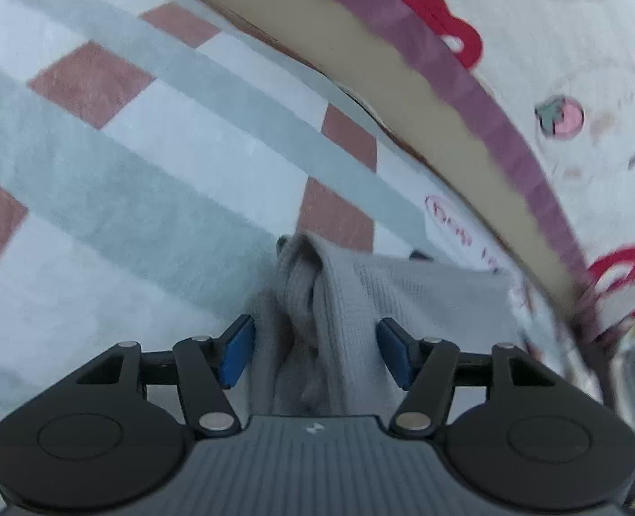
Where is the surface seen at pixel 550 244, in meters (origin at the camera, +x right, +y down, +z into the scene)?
(0.428, -0.021, 0.504)

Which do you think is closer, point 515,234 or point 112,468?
point 112,468

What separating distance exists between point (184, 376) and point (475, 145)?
44.2 cm

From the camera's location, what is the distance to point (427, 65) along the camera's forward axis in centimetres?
32.5

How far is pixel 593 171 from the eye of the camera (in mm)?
374

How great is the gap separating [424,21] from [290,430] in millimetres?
385

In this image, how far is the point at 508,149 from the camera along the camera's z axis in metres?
0.389

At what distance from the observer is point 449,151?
414 millimetres

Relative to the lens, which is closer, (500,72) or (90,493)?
(90,493)

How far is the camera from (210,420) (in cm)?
6.2

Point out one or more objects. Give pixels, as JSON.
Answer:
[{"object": "grey waffle-knit garment", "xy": [403, 292]}, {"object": "rug", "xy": [106, 184]}]

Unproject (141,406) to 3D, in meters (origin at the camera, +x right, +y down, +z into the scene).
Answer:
(-0.038, 0.033, 0.061)

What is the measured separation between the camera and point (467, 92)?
0.341 metres

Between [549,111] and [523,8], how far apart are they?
0.480ft

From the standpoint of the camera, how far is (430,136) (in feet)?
1.319

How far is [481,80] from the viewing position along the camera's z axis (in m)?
0.324

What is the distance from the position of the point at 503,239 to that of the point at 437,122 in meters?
0.262

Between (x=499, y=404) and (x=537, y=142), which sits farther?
(x=537, y=142)
